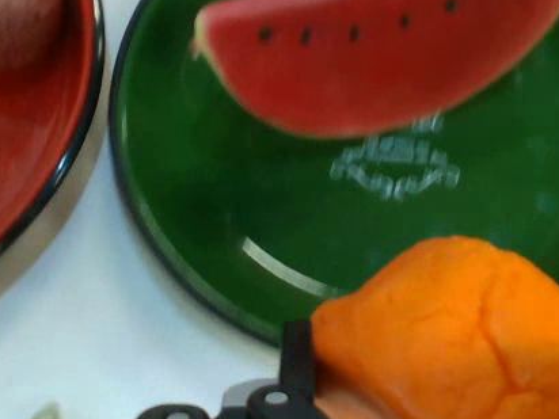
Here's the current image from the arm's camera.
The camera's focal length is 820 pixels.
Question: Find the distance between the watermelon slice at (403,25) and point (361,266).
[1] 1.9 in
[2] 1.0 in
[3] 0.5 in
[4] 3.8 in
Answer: [4] 3.8 in

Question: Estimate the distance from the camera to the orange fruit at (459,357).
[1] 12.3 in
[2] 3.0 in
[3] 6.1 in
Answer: [3] 6.1 in

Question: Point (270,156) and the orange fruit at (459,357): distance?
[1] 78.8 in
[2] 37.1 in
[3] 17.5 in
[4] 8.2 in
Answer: [4] 8.2 in

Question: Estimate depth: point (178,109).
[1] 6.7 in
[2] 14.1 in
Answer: [2] 14.1 in

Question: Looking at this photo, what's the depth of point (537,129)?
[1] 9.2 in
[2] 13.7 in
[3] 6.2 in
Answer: [2] 13.7 in

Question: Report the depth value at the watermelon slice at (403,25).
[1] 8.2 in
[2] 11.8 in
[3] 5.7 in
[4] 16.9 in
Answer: [2] 11.8 in

